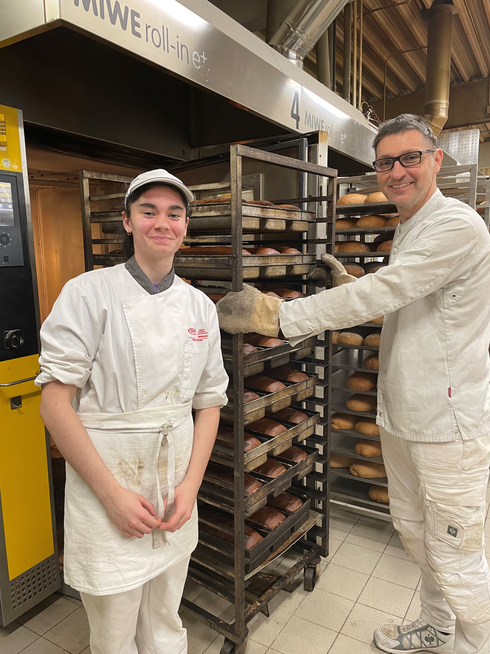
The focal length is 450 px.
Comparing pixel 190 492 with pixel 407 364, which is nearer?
pixel 190 492

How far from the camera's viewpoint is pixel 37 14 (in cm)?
115

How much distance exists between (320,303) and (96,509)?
99cm

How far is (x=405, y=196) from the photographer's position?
65.5 inches

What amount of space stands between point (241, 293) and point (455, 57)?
15.2ft

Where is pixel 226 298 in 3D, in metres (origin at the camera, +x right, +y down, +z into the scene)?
(-0.07, -0.11, 1.66)

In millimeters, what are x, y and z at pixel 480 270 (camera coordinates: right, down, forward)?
(830, -198, 1574)

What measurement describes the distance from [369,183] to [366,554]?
3378 mm

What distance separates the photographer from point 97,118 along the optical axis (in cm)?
222

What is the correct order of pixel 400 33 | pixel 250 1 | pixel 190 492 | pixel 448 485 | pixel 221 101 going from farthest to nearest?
pixel 400 33, pixel 250 1, pixel 221 101, pixel 448 485, pixel 190 492

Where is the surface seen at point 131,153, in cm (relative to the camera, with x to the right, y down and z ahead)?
(-64, -97, 251)

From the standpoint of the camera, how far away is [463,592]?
1558 millimetres

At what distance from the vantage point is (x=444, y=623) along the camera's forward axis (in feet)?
6.03

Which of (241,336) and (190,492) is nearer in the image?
(190,492)

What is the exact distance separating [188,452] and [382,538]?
6.03 feet

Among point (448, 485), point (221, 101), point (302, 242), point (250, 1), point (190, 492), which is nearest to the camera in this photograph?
point (190, 492)

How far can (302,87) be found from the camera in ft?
7.38

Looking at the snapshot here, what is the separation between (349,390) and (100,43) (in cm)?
225

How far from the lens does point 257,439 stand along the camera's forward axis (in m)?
1.89

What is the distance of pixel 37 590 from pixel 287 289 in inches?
69.0

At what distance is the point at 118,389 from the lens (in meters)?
1.18

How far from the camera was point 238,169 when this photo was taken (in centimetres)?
156

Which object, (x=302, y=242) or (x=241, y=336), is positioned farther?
(x=302, y=242)
